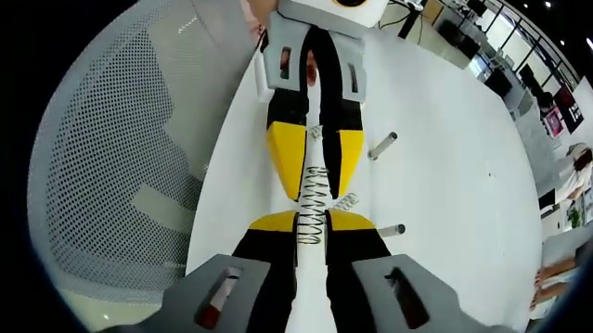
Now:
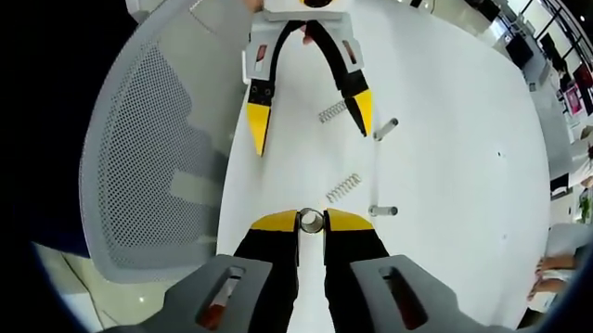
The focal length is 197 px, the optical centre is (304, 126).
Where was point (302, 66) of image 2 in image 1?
hidden
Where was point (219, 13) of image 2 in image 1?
[217, 15]
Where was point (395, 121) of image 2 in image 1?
[394, 135]
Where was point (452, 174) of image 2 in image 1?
[448, 195]
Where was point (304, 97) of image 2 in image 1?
hidden
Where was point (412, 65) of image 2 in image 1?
[403, 90]
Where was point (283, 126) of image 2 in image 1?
hidden
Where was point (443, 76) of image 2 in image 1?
[432, 102]
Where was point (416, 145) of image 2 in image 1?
[412, 166]
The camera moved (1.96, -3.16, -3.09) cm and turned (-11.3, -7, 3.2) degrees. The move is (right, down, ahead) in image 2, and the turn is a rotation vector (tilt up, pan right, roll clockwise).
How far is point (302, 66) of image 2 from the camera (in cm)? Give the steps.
In image 1: hidden, so can't triangulate
Depth ≈ 33.1 cm
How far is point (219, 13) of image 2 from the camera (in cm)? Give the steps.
In image 1: (217, 15)
Lens distortion: too large to triangulate
Depth ≈ 25.7 cm
